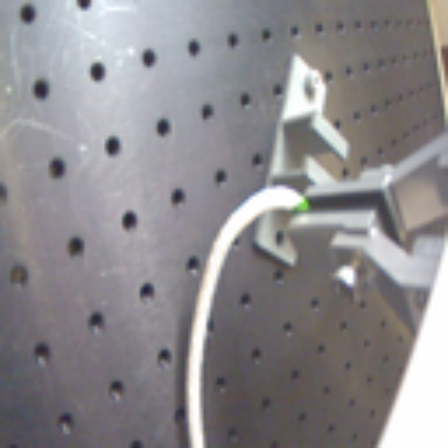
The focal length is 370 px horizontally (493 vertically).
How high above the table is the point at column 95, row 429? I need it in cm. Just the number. 0.0
